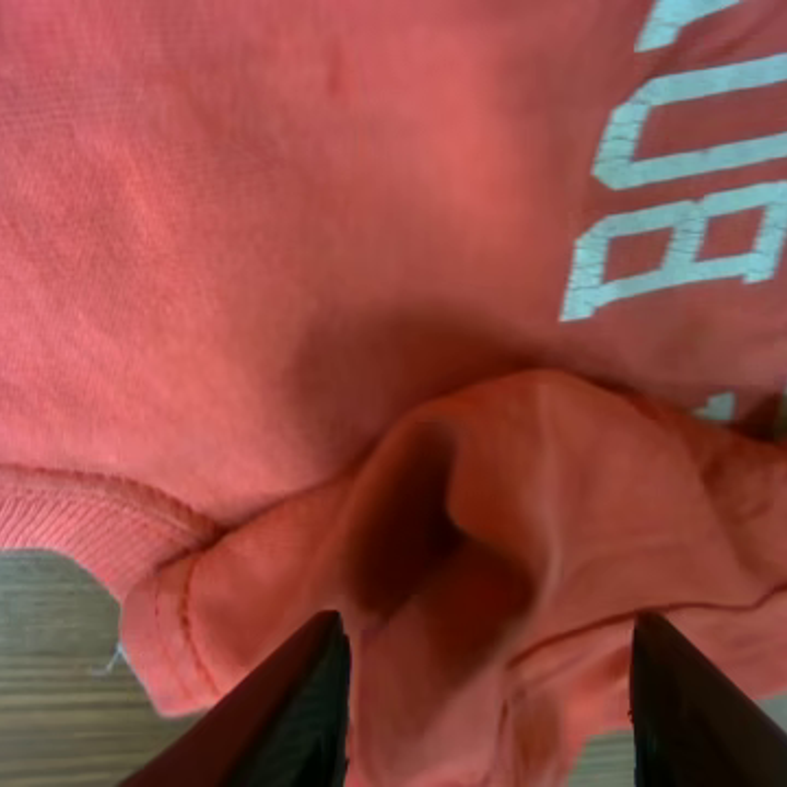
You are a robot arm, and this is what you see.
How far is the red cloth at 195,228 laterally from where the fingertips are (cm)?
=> Left by 3.9cm.
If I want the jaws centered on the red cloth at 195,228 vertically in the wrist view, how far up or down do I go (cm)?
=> Up by 5.1cm.
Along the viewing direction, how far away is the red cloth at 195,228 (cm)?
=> 9.4cm.
